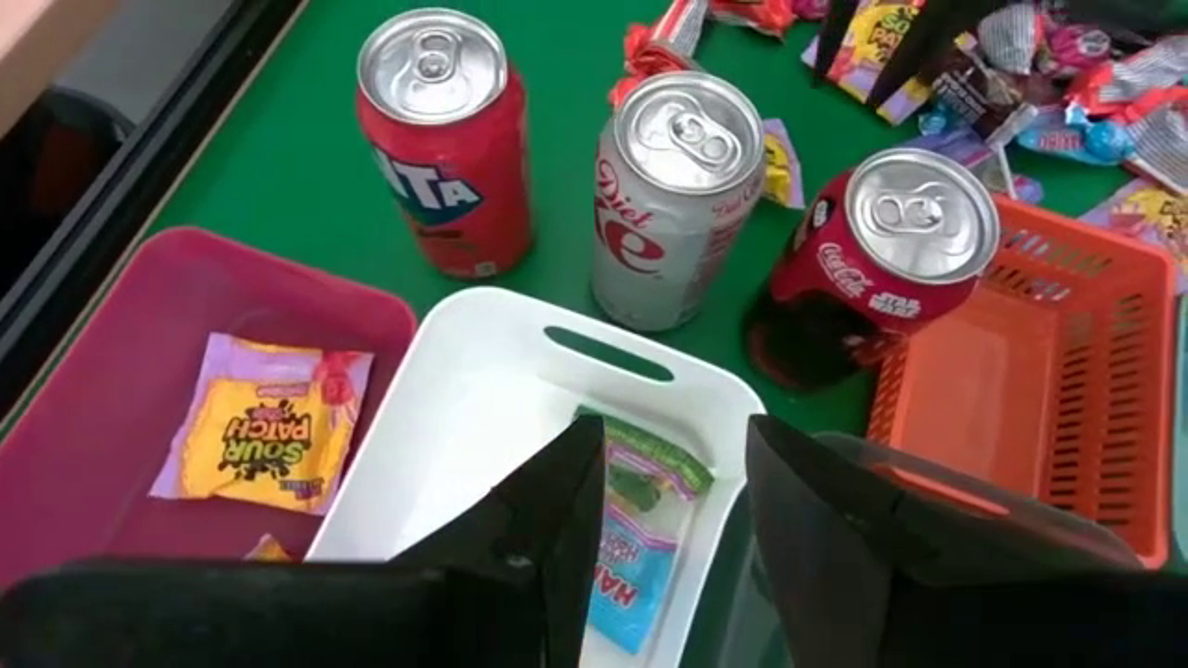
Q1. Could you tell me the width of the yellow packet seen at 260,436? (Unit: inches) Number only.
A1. 3

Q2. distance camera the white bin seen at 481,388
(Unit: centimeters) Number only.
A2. 29

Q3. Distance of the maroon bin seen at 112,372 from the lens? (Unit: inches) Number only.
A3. 10

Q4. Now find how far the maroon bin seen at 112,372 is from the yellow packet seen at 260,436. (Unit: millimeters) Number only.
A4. 63

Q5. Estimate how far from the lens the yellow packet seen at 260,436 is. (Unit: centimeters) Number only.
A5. 27

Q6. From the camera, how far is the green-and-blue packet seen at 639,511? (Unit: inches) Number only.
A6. 10

